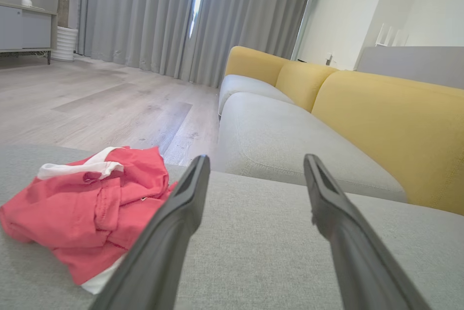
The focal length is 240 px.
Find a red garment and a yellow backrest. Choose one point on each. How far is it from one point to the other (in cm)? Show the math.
Red garment: pixel (83, 214), depth ≈ 19.4 cm
Yellow backrest: pixel (452, 139), depth ≈ 68.3 cm
Offset in the image plane ≈ 72.2 cm
Depth offset = 68.3 − 19.4 = 48.9 cm
Total distance = √(offset in the image plane² + depth offset²) = √(72.2² + 48.9²) = 87.2 cm
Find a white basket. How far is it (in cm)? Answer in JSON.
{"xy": [68, 34], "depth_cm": 249.4}
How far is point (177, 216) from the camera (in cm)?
7.2
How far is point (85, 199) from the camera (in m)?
0.207
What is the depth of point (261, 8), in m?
3.327
